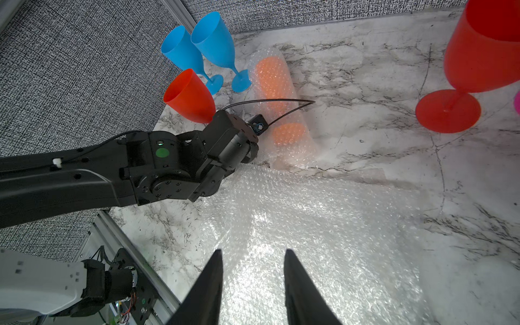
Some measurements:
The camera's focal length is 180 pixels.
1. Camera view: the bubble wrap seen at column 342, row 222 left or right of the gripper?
Right.
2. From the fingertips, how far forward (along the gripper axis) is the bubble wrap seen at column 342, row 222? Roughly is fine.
17 cm.
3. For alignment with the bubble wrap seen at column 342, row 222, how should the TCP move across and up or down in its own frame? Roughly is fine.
15 cm to the right, 14 cm down.
